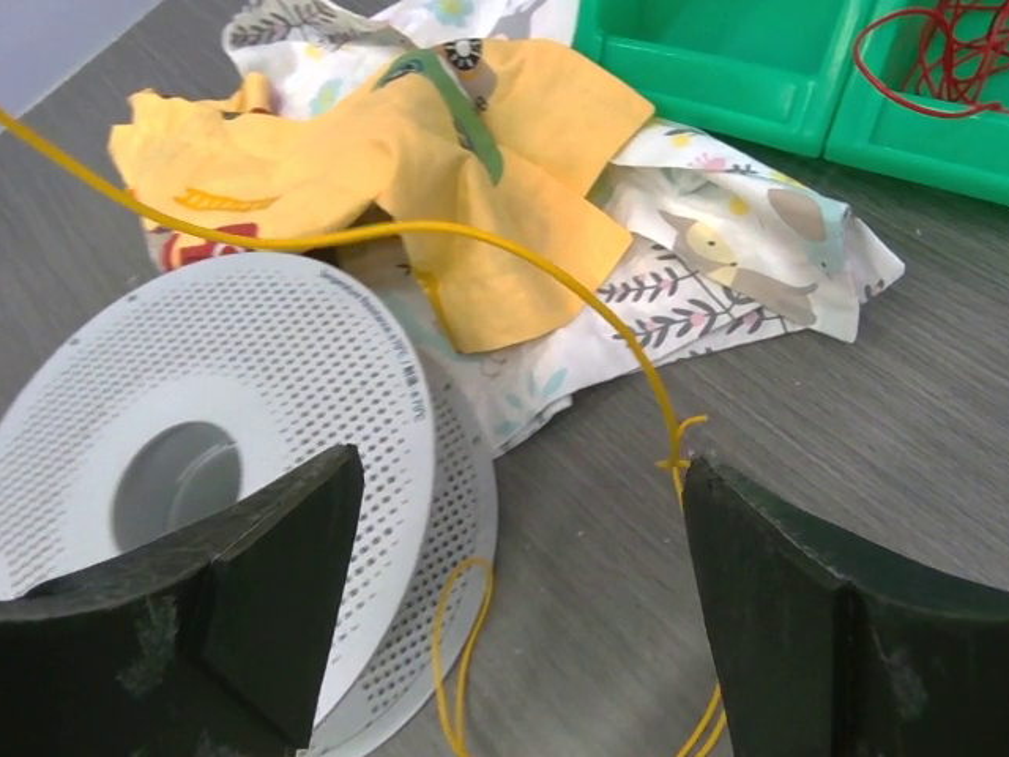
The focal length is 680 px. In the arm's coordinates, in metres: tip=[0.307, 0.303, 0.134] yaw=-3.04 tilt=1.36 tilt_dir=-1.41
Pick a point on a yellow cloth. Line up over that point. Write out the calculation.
Yellow cloth: pixel (259, 174)
Spot straight below the gripper: (599, 582)
Error right in the image ≈ -0.162 m
Error up in the image ≈ 0.205 m
Image right, in the arm's axes = (cos(yaw), sin(yaw)) = (cos(-3.04), sin(-3.04)) = (-0.995, -0.101)
Image up, in the arm's axes = (-sin(yaw), cos(yaw)) = (0.101, -0.995)
Move = error right · image right + error up · image up = -0.162 · (-0.995, -0.101) + 0.205 · (0.101, -0.995) = (0.182, -0.188) m
Target = tip + move = (0.307, 0.303) + (0.182, -0.188) = (0.489, 0.115) m
Distance to move = √(0.182² + (-0.188)²) = 0.262 m
Lined up before the move (within 0.02 m)? 0.262 ≥ 0.02, so no
